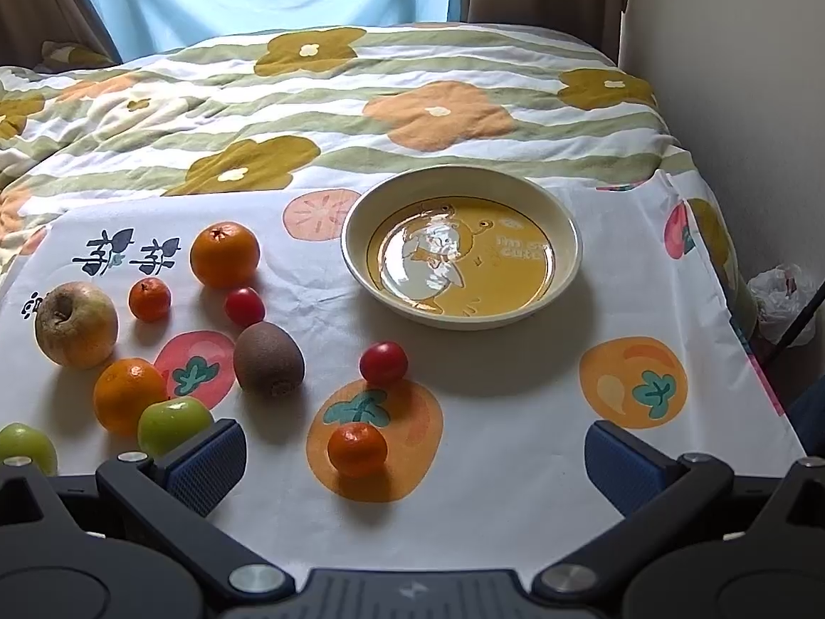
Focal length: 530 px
1. would the mandarin at 358,449 be more than 0.08 meters across
no
2. Depth of the bowl at 568,246 from the viewer?
The depth is 0.434 meters.
3. Can you tell how far the mandarin at 358,449 is from the camera?
Around 0.314 meters.
4. What distance separates the bowl at 568,246 from the mandarin at 358,449?
About 0.245 meters.
